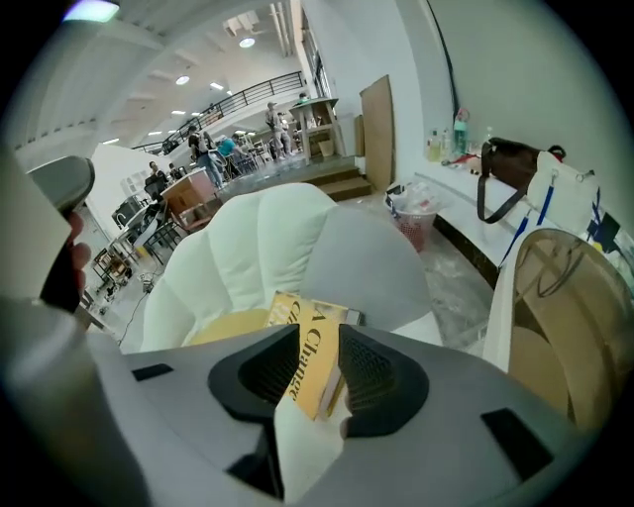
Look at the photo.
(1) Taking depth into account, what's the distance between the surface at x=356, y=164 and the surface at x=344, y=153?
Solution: ~8.9 inches
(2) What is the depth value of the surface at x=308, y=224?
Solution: ~13.4 inches
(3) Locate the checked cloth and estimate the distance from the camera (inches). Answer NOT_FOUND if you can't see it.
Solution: NOT_FOUND
